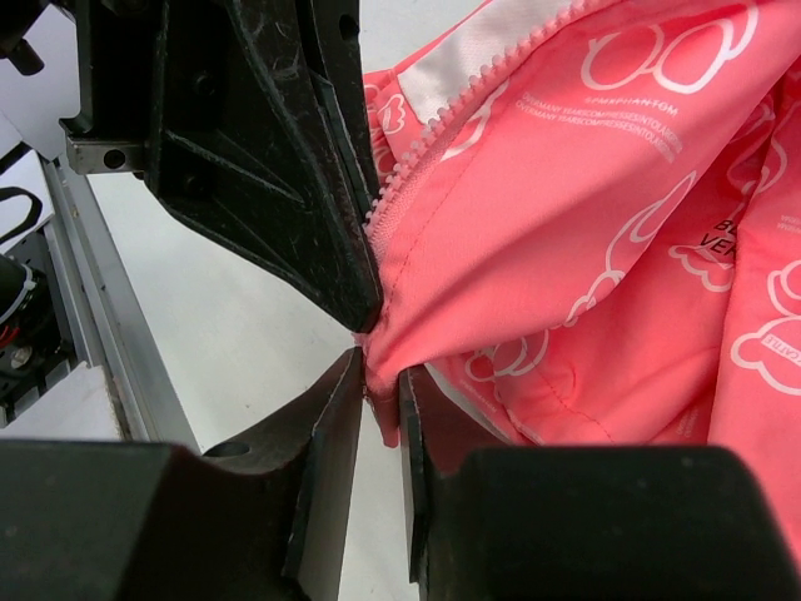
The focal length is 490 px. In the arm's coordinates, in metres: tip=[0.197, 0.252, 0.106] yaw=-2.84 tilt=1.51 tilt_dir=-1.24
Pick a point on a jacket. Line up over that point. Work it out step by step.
Jacket: pixel (588, 226)
Going straight down, the gripper lands at: (380, 362)
Offset right in the image ≈ 0.066 m
Offset up in the image ≈ 0.023 m
Image right, in the arm's axes = (cos(yaw), sin(yaw)) = (cos(-2.84), sin(-2.84)) = (-0.955, -0.297)
Image up, in the arm's axes = (-sin(yaw), cos(yaw)) = (0.297, -0.955)
Move = offset right * image right + offset up * image up = 0.066 * (-0.955, -0.297) + 0.023 * (0.297, -0.955) = (-0.056, -0.042) m
Target = tip + move = (0.197, 0.252) + (-0.056, -0.042) = (0.141, 0.210) m
Length of the move = sqrt((-0.056)^2 + (-0.042)^2) = 0.070 m
Lined up already (within 0.02 m)? 0.070 >= 0.02, so no
